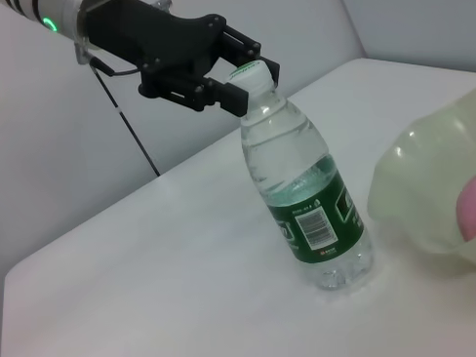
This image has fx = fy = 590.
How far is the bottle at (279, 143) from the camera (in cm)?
43.9
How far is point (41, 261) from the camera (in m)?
0.77
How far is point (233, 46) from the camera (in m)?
0.43
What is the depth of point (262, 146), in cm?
41.6
